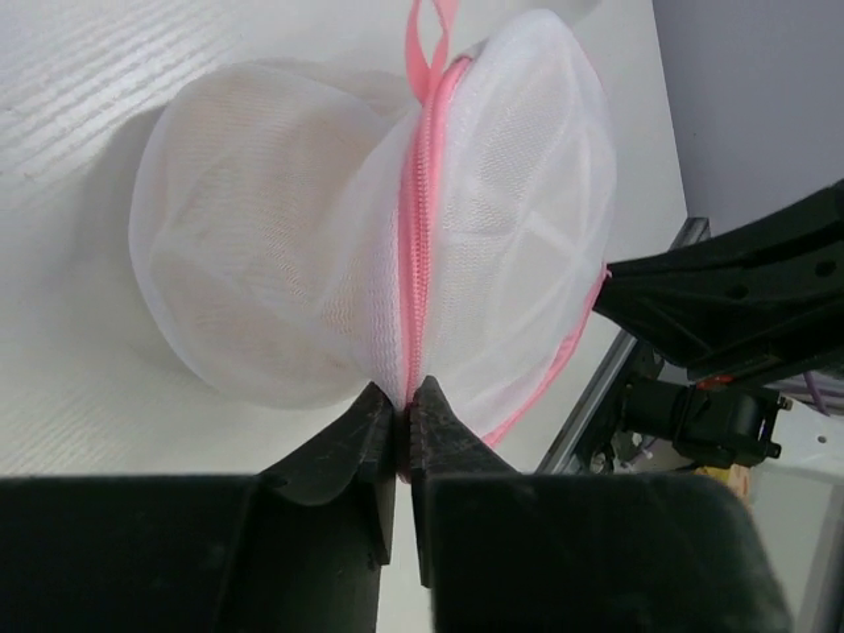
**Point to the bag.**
column 528, row 226

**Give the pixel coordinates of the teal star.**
not in this picture

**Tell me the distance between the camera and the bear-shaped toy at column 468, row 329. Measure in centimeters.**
not in frame

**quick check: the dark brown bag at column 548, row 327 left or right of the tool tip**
not visible

